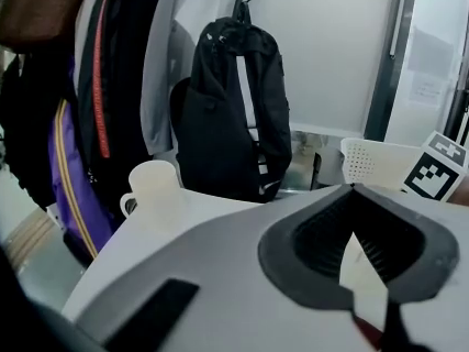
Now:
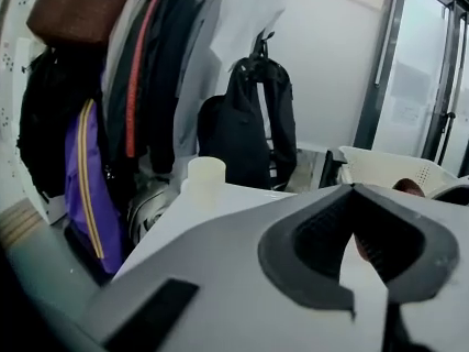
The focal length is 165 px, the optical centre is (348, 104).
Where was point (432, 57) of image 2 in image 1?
[454, 25]
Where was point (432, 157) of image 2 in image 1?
[453, 138]
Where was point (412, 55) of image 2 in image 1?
[432, 22]
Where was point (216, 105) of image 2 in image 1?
[188, 88]
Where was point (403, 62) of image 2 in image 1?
[422, 29]
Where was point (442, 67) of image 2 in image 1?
[465, 37]
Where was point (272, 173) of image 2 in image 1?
[262, 169]
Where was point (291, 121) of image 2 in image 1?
[282, 103]
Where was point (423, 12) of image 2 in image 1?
out of view
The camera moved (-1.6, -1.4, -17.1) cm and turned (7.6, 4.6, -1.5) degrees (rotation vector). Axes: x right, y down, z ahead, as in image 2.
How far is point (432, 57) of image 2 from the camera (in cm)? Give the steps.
Same point in image 1: (454, 25)
Lens distortion: too large to triangulate
Estimated depth ≈ 147.2 cm
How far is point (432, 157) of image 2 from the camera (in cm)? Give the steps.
Same point in image 1: (453, 138)
Lens distortion: too large to triangulate
Estimated depth ≈ 155.6 cm
